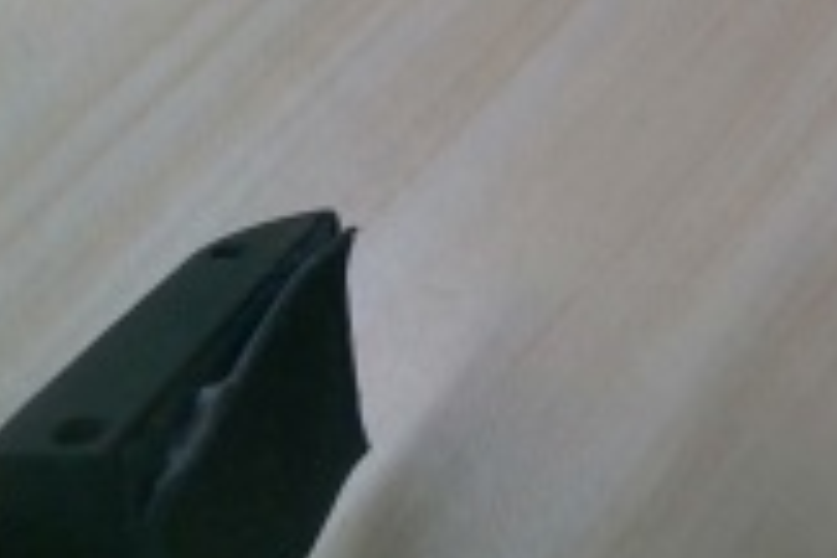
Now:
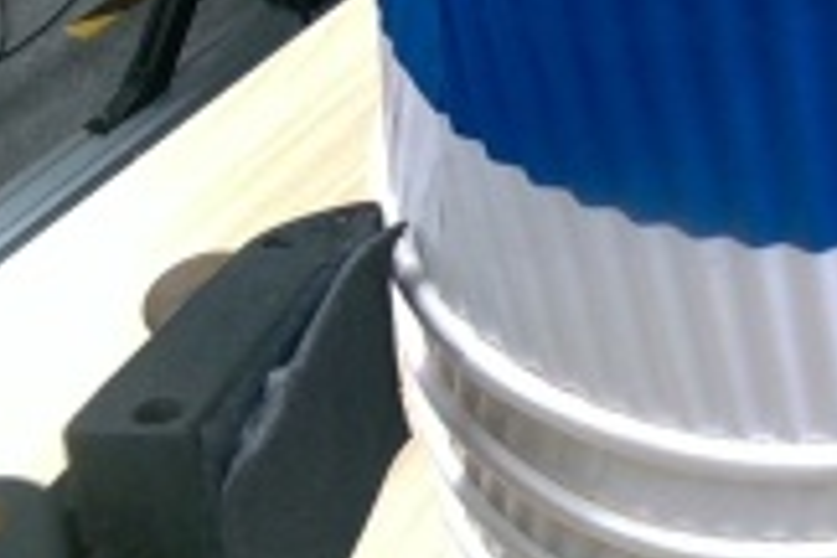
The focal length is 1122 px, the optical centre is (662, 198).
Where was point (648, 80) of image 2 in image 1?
out of view
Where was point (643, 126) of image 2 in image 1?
out of view
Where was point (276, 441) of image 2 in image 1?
on the gripper
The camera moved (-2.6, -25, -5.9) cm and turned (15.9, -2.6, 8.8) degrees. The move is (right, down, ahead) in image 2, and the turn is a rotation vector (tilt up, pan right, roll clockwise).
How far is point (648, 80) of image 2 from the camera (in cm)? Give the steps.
Match in image 1: out of view, so can't triangulate
Depth by eye ≈ 6.3 cm
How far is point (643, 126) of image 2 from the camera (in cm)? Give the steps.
Match in image 1: out of view, so can't triangulate
Depth by eye ≈ 6.5 cm
